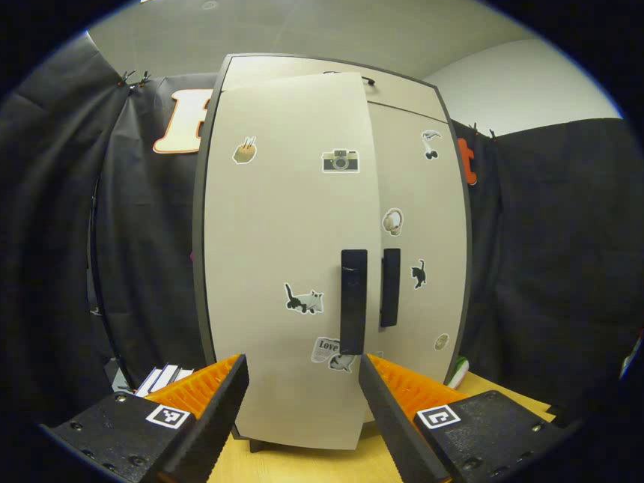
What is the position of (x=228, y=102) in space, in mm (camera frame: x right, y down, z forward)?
(-152, -270, 319)

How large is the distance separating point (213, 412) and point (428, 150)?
0.53 metres

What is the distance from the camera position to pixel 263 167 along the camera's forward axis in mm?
300

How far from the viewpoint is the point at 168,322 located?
0.60 metres

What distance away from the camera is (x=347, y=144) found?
0.28m

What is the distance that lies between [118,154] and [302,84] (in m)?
0.66

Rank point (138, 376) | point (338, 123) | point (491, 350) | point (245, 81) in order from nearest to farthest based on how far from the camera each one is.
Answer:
point (338, 123) < point (245, 81) < point (138, 376) < point (491, 350)

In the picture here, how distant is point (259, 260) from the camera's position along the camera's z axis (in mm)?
297

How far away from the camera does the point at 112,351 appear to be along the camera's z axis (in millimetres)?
465

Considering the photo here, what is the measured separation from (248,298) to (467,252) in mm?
422

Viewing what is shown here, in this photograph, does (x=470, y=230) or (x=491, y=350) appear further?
(x=491, y=350)

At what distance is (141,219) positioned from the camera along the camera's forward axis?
22.33 inches

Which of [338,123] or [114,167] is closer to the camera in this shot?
[338,123]

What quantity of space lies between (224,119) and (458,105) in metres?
2.30

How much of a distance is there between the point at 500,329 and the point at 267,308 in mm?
1175

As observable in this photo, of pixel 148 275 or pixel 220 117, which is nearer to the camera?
pixel 220 117

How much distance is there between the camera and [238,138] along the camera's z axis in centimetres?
30.9

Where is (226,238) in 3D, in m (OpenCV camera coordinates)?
(-0.129, -0.006, 0.306)

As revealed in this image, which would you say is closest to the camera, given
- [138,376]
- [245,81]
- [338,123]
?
[338,123]

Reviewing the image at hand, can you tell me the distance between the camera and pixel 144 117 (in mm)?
552

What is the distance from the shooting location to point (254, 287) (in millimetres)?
297

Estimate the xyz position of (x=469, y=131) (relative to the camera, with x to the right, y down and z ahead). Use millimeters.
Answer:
(752, -639, 924)

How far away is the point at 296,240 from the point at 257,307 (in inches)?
4.44
